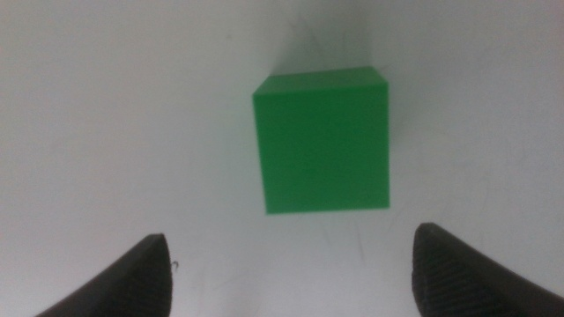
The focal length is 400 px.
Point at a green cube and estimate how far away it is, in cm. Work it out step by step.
Pixel: (323, 139)
Opposite edges: (258, 143), (389, 137)
Apparent size = √((389 − 258)² + (143 − 137)²) = 131 px
Actual size ≈ 4.7 cm
Distance from the camera = focal length × actual size ÷ apparent size = 400 × 4.7 ÷ 131 = 14.4 cm
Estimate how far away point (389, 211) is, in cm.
20.3
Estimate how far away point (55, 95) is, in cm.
19.5
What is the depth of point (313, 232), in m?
0.210
